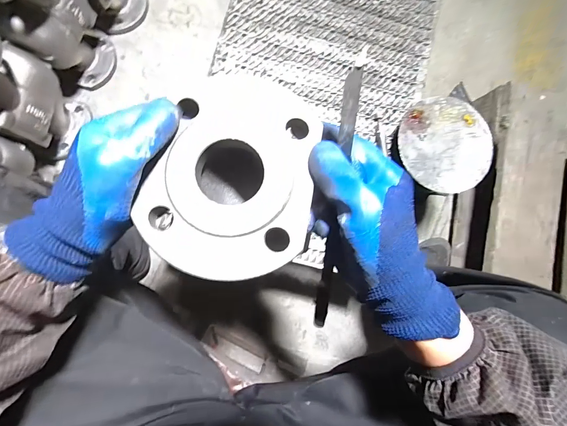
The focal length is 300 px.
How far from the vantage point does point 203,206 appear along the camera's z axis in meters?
0.223

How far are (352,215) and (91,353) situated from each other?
0.276 metres

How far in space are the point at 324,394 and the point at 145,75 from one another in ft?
2.471

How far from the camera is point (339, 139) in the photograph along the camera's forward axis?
8.69 inches

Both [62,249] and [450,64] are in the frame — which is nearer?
[62,249]

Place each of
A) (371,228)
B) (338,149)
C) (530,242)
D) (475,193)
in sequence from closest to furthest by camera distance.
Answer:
(371,228) < (338,149) < (530,242) < (475,193)

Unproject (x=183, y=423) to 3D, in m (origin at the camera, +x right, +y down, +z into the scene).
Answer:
(-0.100, 0.212, 0.303)

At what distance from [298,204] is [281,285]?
1.686 feet

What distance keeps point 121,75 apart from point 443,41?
0.802 metres

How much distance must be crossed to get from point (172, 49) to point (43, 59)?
10.77 inches

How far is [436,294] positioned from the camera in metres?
0.213

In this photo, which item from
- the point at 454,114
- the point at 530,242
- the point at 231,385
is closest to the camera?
the point at 231,385

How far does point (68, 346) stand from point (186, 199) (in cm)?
18.5

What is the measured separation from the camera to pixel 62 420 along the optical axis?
257 millimetres

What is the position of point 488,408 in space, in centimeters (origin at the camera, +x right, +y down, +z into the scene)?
(12.7, 12.1, 18.7)

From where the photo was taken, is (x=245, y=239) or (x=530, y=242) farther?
(x=530, y=242)

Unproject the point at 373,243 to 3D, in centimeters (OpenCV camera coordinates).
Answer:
(5.8, 2.0, 19.3)

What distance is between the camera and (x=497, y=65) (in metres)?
0.784

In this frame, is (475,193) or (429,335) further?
(475,193)

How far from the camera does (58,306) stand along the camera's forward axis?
21.9cm

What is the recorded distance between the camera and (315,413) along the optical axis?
1.123 ft

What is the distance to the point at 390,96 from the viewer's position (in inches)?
21.99

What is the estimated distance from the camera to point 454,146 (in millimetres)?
512
